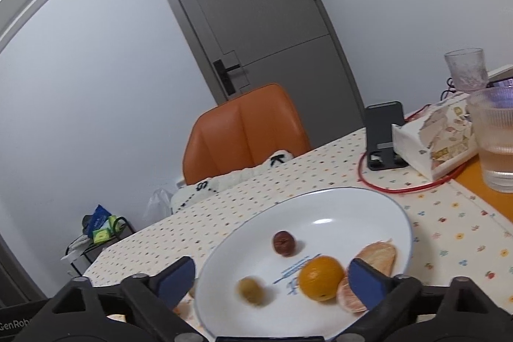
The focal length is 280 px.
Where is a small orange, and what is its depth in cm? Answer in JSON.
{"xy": [322, 273], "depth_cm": 20.3}
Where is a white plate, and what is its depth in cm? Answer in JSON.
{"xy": [335, 221], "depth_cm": 29.5}
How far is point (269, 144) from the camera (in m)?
0.837
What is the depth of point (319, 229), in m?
0.302
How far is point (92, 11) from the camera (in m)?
1.287
